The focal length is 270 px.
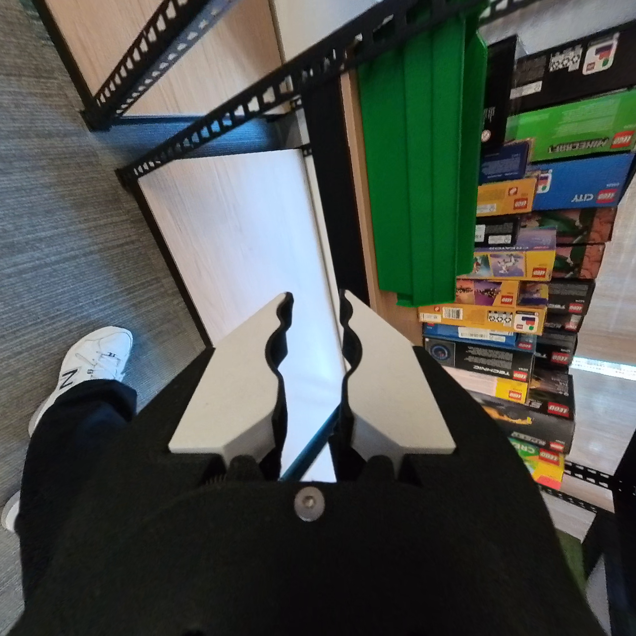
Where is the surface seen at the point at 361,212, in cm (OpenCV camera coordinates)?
(5.4, -13.0, 32.8)

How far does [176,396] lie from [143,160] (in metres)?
0.68

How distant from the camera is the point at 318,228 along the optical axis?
3.696 ft

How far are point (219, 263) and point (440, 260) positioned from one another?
2.201ft

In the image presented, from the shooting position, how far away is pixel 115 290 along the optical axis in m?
0.69

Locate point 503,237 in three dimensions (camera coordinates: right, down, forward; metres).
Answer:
(0.282, -0.122, 0.405)

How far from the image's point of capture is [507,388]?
527 millimetres

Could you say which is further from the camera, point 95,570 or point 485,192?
point 485,192

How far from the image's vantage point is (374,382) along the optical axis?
80 millimetres

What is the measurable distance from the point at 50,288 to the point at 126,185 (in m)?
0.30

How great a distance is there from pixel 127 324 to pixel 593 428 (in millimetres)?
1449

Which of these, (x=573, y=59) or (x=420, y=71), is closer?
(x=420, y=71)

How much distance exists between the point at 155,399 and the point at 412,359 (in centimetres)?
7.9

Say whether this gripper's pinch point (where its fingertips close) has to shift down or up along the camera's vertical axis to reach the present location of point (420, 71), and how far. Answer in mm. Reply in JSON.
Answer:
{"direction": "up", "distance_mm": 207}

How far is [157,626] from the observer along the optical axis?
0.123 ft

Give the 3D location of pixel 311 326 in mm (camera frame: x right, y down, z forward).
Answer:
(-30, 36, 1187)

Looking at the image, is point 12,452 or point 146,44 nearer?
point 146,44

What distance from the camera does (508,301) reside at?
1.388 feet

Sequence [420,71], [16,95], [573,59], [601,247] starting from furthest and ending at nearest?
[16,95] → [601,247] → [573,59] → [420,71]

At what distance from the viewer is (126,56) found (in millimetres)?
418

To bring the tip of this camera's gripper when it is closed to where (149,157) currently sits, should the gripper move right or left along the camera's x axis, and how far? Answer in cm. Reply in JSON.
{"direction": "left", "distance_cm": 34.0}

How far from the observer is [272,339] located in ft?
0.32

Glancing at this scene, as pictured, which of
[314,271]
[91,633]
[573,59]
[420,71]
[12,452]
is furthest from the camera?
[314,271]

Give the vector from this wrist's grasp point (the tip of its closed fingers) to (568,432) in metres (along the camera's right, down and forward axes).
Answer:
(0.463, 0.226, 0.339)

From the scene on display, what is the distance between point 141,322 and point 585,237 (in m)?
1.01

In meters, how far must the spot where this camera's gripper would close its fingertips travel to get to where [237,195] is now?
0.79

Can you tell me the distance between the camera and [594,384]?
800 millimetres
